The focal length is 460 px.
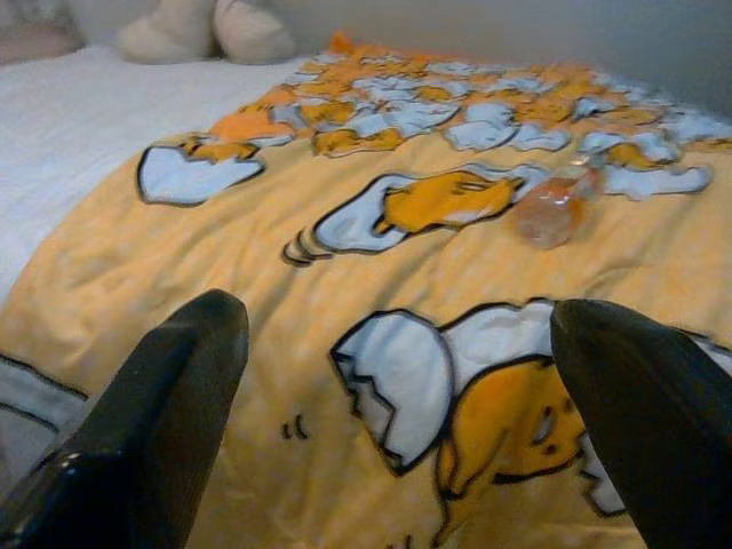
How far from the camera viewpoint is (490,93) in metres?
0.933

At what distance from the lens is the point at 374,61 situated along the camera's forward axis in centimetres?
123.6

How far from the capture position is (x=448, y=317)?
34.7cm

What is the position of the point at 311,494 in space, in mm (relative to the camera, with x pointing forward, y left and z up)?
(340, 40, -162)

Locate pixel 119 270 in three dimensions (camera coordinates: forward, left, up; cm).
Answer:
(37.8, 20.1, 0.1)

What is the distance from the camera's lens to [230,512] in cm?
37.0

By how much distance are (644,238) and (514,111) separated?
1.504 feet

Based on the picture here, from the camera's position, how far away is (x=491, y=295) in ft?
1.166

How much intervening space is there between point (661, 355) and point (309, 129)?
2.143 feet

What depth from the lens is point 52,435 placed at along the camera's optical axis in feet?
1.269

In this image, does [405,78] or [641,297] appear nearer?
[641,297]

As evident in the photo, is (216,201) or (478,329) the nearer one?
(478,329)

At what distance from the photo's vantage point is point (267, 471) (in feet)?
1.138

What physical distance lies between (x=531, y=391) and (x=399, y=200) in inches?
8.33

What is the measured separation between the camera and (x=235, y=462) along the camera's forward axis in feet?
1.126

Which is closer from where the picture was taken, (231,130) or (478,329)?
(478,329)

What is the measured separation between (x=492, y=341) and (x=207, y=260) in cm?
23.0

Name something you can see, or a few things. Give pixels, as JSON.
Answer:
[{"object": "small clear bottle", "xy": [554, 204]}]
